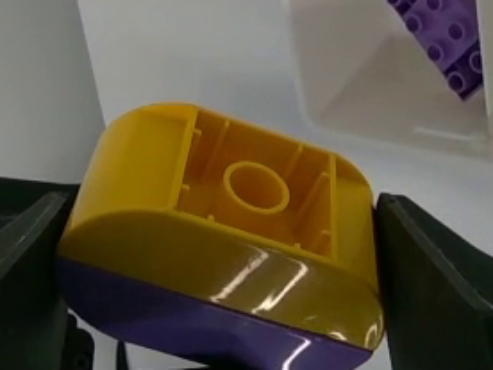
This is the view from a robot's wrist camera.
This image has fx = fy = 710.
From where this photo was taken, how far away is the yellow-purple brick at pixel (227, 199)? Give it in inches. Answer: Approx. 4.9 in.
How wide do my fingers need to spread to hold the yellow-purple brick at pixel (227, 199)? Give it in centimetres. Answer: Approx. 5.6 cm.
